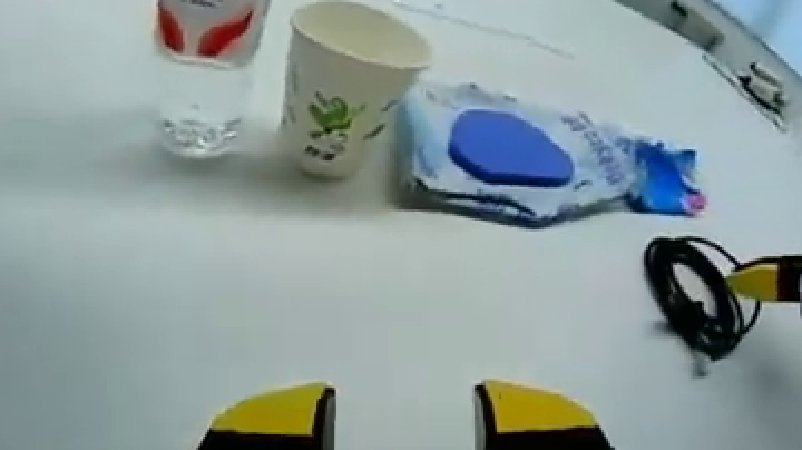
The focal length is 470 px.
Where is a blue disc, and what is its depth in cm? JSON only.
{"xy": [493, 145], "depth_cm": 33.0}
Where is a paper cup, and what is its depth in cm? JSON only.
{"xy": [355, 61], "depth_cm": 20.6}
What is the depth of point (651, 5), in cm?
158.1
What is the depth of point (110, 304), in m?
0.161
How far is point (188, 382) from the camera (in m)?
0.153
